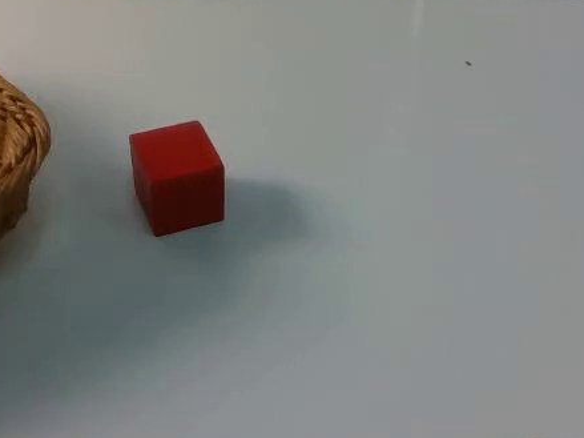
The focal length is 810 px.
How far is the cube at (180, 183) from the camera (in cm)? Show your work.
Real size ≈ 6.8 cm
Edge pixels: (167, 126), (191, 227)
Size in pixels = √((191 − 167)² + (227 − 126)²) = 104 px
Distance = focal length × real size ÷ size in pixels = 810 × 6.8 ÷ 104 = 53.0 cm
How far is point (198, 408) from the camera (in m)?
0.45
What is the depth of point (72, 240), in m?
0.54
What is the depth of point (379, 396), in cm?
45.1
